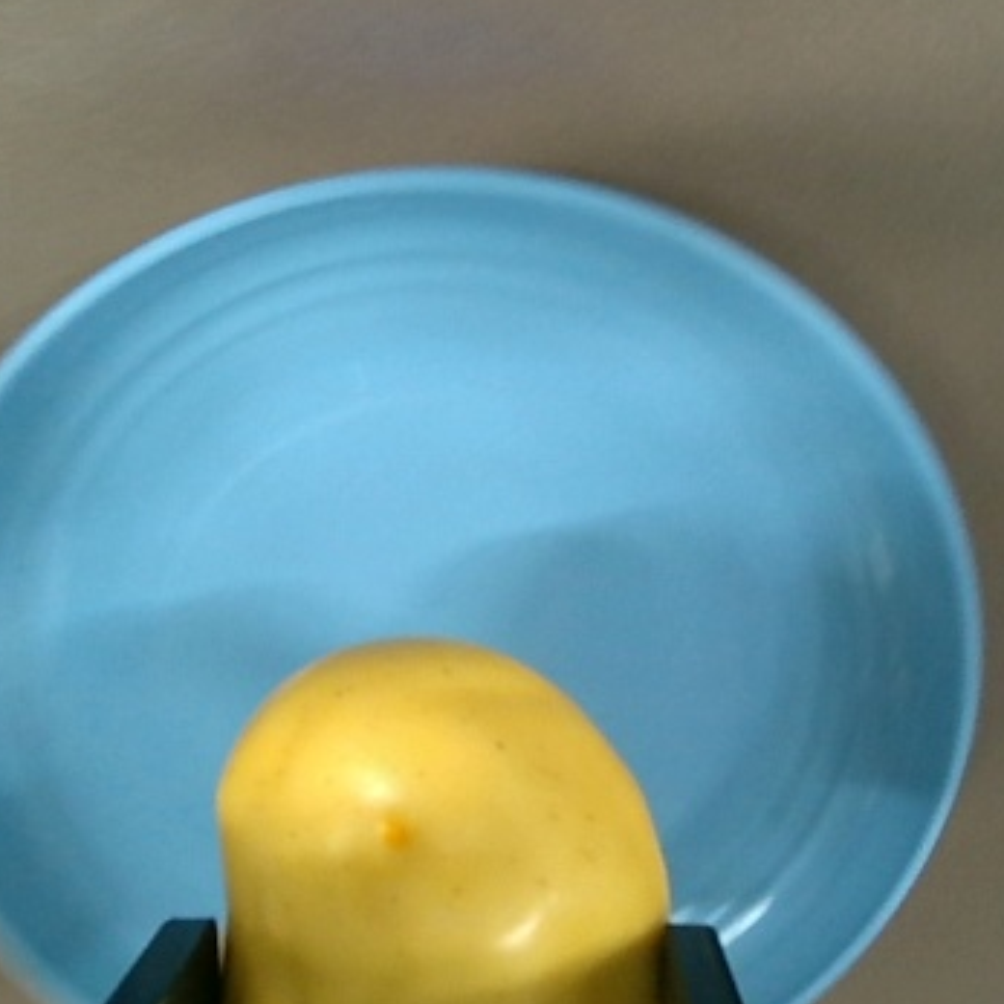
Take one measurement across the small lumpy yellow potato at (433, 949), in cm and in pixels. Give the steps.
Physical size ≈ 5.8 cm
Edges: (224, 949), (661, 949)
Apparent size = 661 - 224 = 437 px
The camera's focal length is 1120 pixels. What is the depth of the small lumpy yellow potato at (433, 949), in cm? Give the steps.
Depth = focal length × physical size / apparent size = 1120 × 5.8 / 437 = 14.9 cm
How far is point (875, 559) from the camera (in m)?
0.212
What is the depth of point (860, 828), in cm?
22.5
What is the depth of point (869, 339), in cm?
21.0
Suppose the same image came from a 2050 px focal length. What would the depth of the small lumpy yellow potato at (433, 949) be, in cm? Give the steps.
Depth = focal length × physical size / apparent size = 2050 × 5.8 / 437 = 27.2 cm
